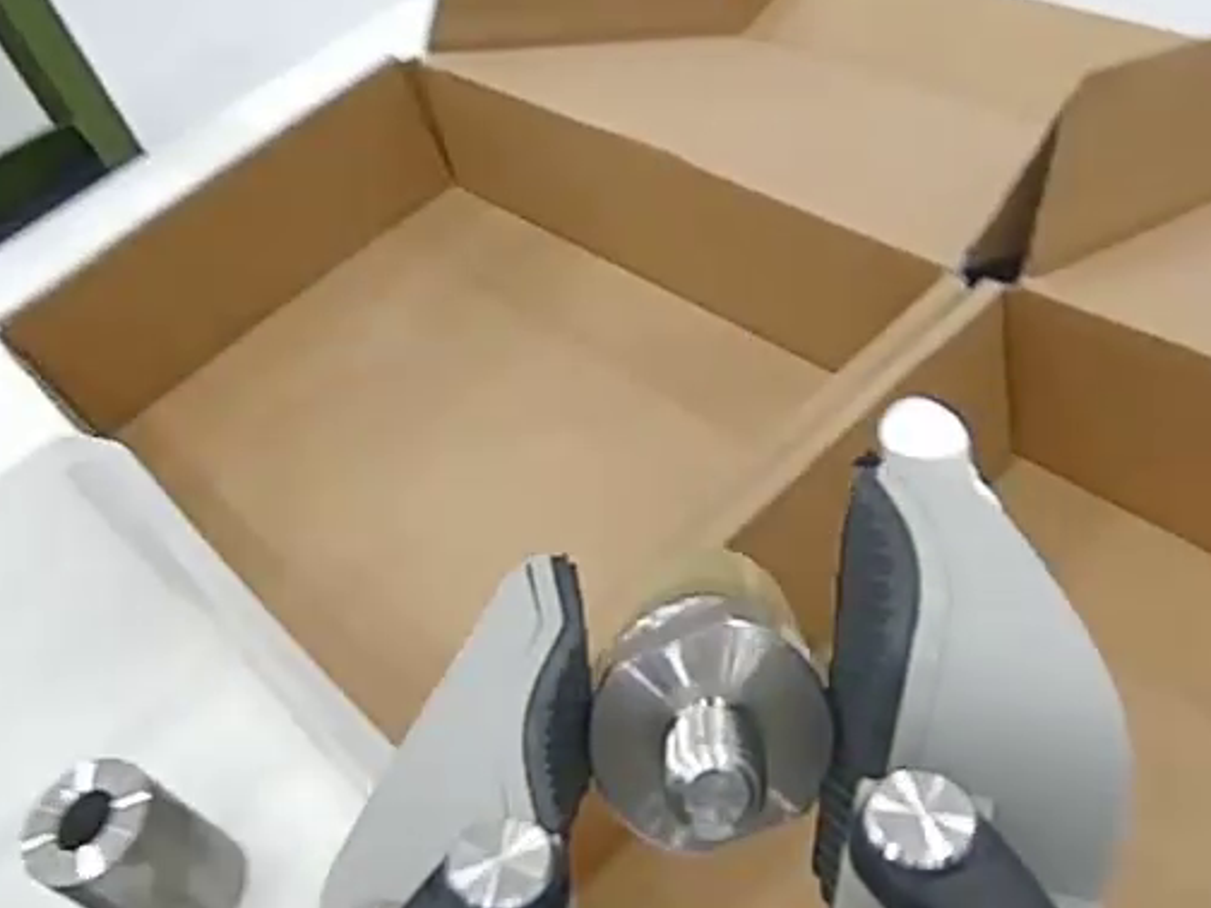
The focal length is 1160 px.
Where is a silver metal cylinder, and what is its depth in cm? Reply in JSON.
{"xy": [111, 834], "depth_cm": 30.2}
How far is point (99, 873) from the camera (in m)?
0.298
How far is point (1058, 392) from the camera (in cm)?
33.9
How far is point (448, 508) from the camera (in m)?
0.418
